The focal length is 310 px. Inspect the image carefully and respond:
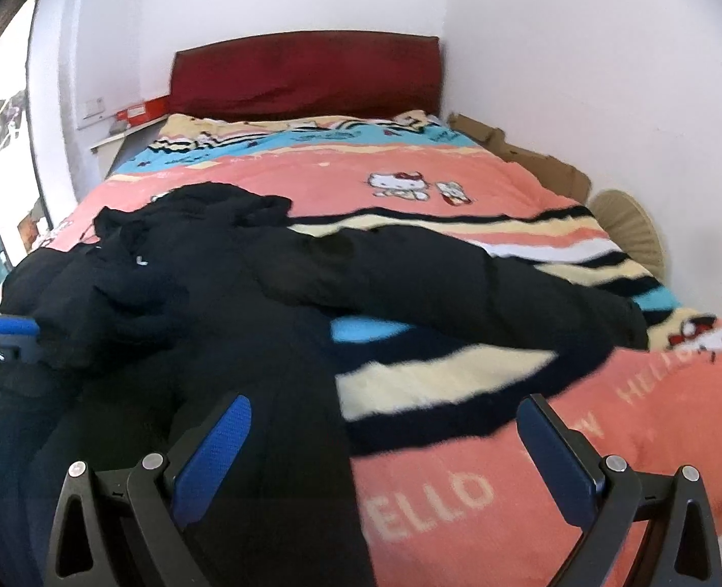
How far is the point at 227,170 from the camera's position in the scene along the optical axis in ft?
2.65

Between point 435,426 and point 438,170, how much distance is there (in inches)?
29.95

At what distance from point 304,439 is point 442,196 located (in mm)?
621

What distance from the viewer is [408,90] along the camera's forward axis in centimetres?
138.3

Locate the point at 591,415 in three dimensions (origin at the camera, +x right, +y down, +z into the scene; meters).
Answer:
(0.205, 0.108, 0.209)

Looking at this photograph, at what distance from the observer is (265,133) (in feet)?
3.90

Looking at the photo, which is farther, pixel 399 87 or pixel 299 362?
pixel 399 87

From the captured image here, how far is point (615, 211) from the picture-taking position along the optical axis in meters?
0.51

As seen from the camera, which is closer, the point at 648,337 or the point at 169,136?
the point at 648,337

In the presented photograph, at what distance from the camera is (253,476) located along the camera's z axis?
14.8cm

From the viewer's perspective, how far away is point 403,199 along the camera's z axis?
64.1cm

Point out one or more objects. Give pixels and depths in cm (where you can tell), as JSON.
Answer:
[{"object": "round fan", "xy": [632, 232], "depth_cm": 46.1}, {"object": "dark red headboard", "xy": [306, 74], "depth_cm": 128.8}, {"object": "large black padded jacket", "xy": [255, 303], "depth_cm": 32.4}, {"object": "red box", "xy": [138, 112]}, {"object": "pink striped Hello Kitty blanket", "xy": [479, 492], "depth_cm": 16.8}]

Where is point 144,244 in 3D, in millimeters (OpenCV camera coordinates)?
(-353, -83, 417)

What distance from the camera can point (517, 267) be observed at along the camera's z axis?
33.5 cm

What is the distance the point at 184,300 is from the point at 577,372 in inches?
16.24

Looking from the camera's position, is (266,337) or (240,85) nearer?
(266,337)

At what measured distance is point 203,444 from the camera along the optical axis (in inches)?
2.90

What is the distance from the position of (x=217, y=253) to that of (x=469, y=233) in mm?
408
